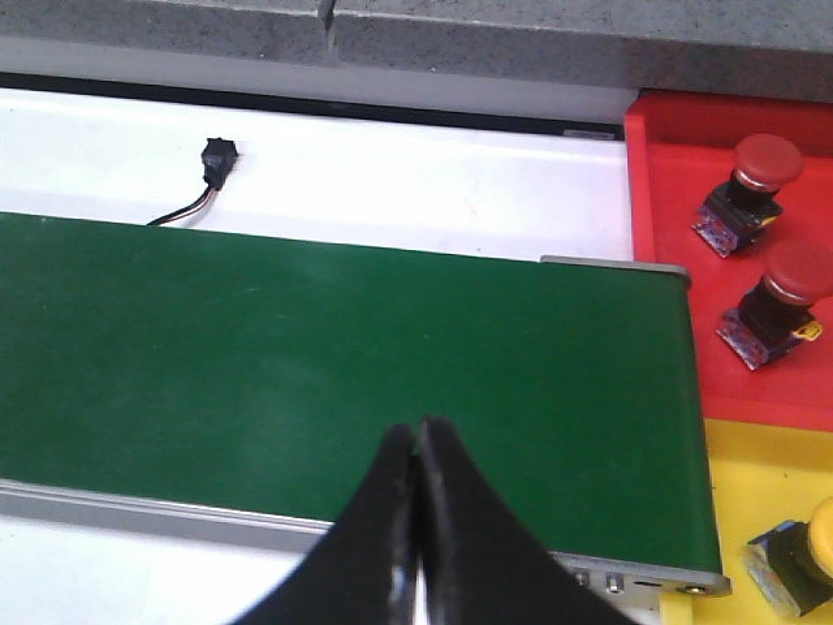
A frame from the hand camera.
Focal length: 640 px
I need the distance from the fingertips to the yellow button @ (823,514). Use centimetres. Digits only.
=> 23
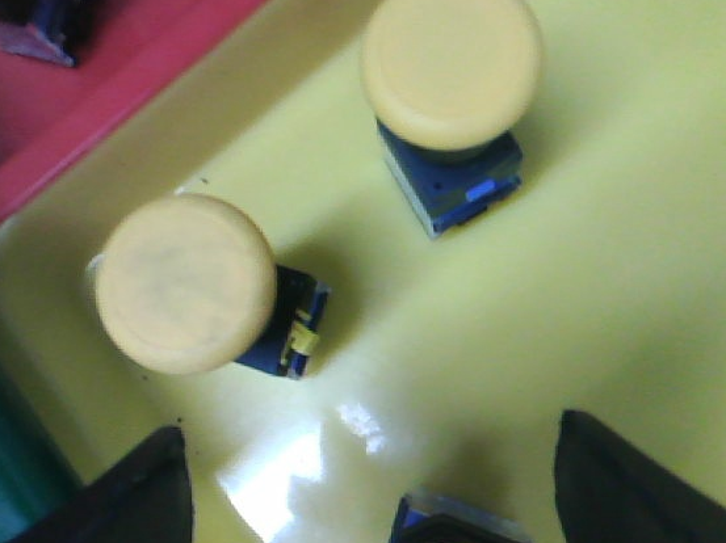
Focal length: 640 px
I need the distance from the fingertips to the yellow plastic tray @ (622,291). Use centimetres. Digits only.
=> 11
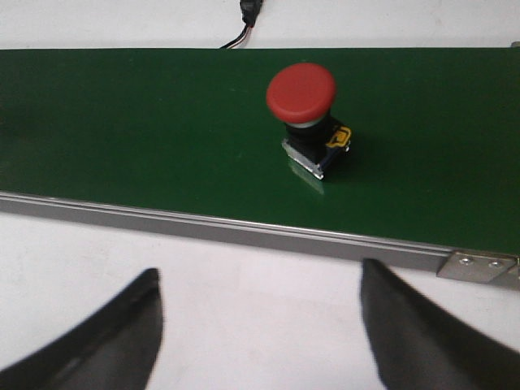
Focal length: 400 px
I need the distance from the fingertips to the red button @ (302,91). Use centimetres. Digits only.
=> 12
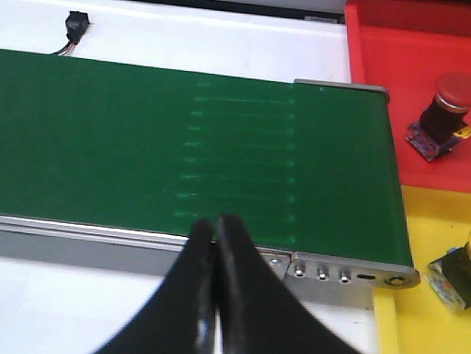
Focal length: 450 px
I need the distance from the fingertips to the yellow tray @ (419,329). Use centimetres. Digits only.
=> 28
